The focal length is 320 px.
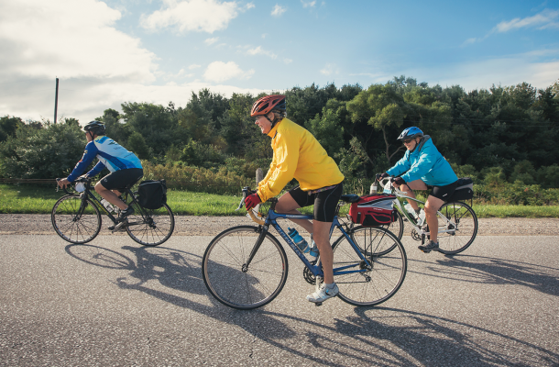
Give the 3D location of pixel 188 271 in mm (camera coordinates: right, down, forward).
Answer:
(-1176, 1129, 4125)

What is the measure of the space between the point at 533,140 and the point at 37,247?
54.2 metres

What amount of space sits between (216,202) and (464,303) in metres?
7.26

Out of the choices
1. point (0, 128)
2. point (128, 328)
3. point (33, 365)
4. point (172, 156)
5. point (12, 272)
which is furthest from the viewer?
point (0, 128)

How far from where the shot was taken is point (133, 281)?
3.76m

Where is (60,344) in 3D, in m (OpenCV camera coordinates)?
(-1.71, 1.26, 2.50)

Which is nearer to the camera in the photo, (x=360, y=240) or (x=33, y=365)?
(x=33, y=365)

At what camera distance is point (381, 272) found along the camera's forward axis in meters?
3.50

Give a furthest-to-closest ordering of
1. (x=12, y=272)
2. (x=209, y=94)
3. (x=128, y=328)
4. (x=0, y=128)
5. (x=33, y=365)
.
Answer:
1. (x=209, y=94)
2. (x=0, y=128)
3. (x=12, y=272)
4. (x=128, y=328)
5. (x=33, y=365)

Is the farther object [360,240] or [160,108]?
[160,108]

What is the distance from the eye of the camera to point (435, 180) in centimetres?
498

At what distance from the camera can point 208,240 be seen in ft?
18.2

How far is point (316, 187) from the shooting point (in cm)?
315

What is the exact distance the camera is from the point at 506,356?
8.11 feet

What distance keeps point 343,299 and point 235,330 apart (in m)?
1.19

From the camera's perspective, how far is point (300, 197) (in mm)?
3346

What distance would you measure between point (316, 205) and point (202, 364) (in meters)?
1.64

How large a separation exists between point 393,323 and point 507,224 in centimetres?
614

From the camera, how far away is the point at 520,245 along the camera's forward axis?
5.64 meters

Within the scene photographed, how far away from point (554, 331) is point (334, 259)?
202 centimetres

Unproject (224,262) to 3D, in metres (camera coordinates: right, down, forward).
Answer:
(-0.59, 0.84, 3.40)

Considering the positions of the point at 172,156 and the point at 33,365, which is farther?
the point at 172,156

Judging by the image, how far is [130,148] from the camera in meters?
30.2
